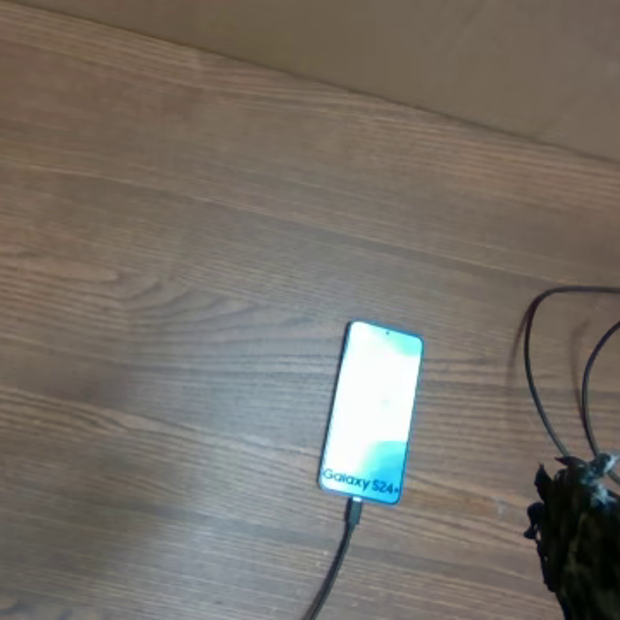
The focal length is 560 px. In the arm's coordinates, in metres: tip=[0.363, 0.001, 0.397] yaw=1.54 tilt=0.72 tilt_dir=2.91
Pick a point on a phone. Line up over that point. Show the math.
Phone: pixel (362, 472)
Going straight down, the gripper lands at: (157, 461)
Offset right in the picture: about 0.181 m
Offset up in the picture: about -0.009 m
Picture right, in the arm's axes = (cos(yaw), sin(yaw)) = (cos(1.54), sin(1.54)) = (0.031, 1.000)
Picture up, in the arm's axes = (-sin(yaw), cos(yaw)) = (-1.000, 0.031)
Move = offset right * picture right + offset up * picture up = 0.181 * (0.031, 1.000) + (-0.009) * (-1.000, 0.031) = (0.015, 0.181) m
Goal = tip + move = (0.363, 0.001) + (0.015, 0.181) = (0.378, 0.182) m
Length of the move = sqrt(0.015^2 + 0.181^2) = 0.182 m
Lined up before moving (within 0.02 m)? 0.182 >= 0.02, so no
